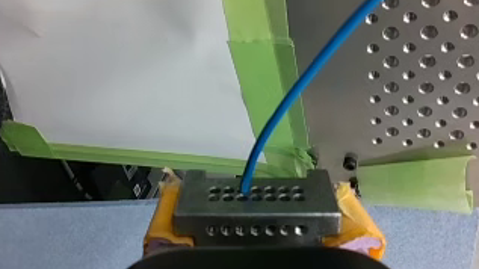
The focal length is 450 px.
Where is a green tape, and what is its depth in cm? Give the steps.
Location: (425, 183)
Opposite edges: (360, 184), (464, 184)
Span in pixels = 464 - 360 = 104 px
Physical span ≈ 7.3 cm
Distance from the camera = focal length × physical span / span in pixels = 450 × 7.3 / 104 = 31.6 cm
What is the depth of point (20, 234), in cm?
46.4
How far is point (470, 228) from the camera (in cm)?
38.2
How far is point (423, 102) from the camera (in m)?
0.287
